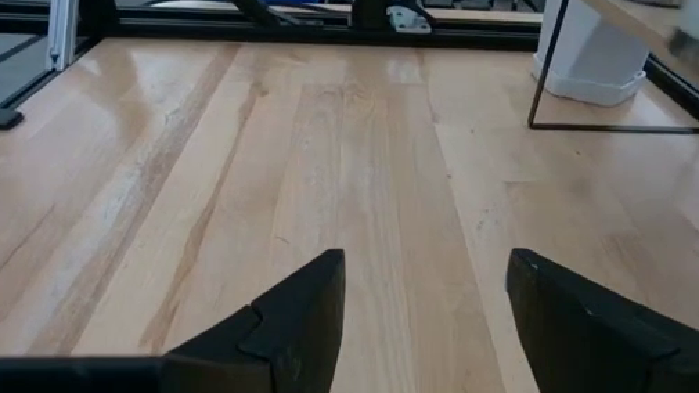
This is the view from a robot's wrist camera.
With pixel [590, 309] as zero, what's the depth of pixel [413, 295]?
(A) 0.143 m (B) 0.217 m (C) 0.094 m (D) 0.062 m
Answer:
B
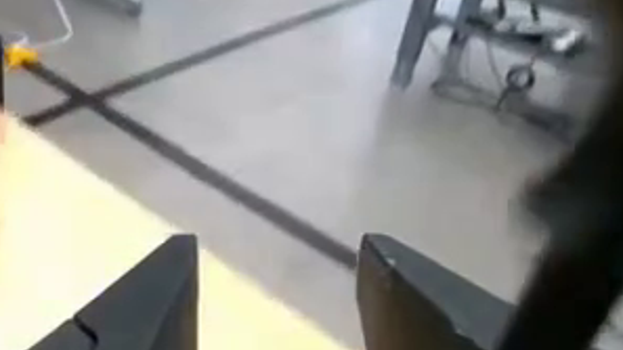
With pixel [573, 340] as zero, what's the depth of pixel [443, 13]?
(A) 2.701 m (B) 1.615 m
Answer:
A
